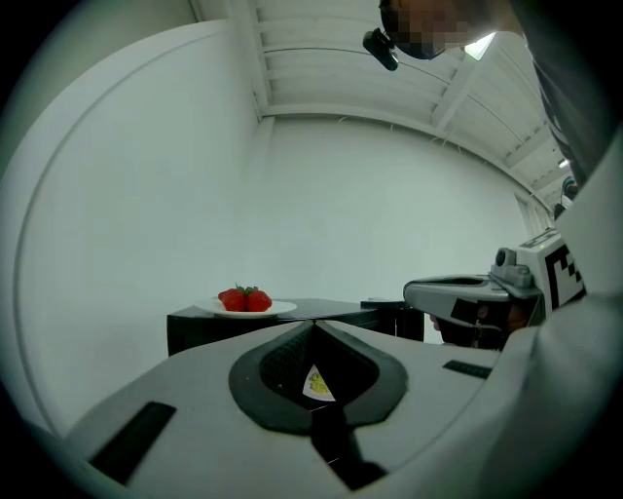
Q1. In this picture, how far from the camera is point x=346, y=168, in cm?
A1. 107.8

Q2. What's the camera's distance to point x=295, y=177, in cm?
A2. 104.7

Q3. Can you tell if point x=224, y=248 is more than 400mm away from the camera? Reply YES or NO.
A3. YES.

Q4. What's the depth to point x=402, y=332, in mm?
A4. 233

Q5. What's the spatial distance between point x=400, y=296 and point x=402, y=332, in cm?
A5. 80.4

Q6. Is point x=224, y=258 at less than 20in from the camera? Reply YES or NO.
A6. NO.

